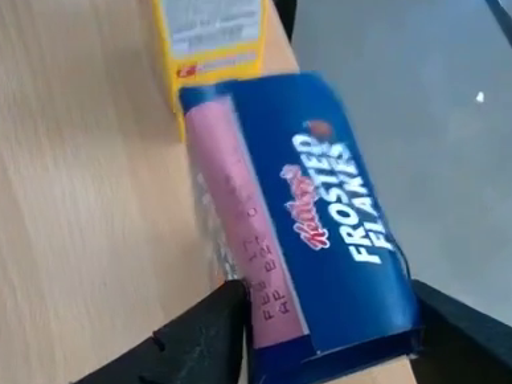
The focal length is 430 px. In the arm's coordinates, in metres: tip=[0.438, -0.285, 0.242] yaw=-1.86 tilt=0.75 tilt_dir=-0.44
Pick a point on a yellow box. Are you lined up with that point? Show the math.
Yellow box: at (209, 17)
Spot straight below the gripper: (328, 297)
Gap right in the image: about -0.038 m
Gap up in the image: about 0.106 m
Image right, in the arm's axes = (cos(yaw), sin(yaw)) = (cos(-1.86), sin(-1.86)) = (-0.285, -0.958)
Image up, in the arm's axes = (-sin(yaw), cos(yaw)) = (0.958, -0.285)
Move = gap right * image right + gap up * image up = -0.038 * (-0.285, -0.958) + 0.106 * (0.958, -0.285) = (0.112, 0.006) m
Target = tip + move = (0.438, -0.285) + (0.112, 0.006) = (0.550, -0.279) m
Distance to move = sqrt(0.112^2 + 0.006^2) = 0.112 m
Lined up (within 0.02 m)? 0.112 >= 0.02, so no
